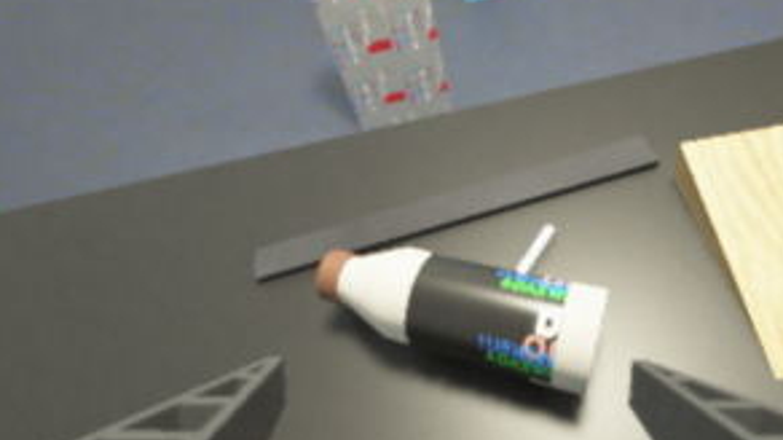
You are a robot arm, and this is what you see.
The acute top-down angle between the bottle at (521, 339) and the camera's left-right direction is 24 deg.
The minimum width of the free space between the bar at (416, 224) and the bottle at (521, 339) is 2.1 cm.
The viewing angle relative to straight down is 42 deg.
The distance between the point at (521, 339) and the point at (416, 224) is 12.3 cm.
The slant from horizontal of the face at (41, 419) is 0 deg.
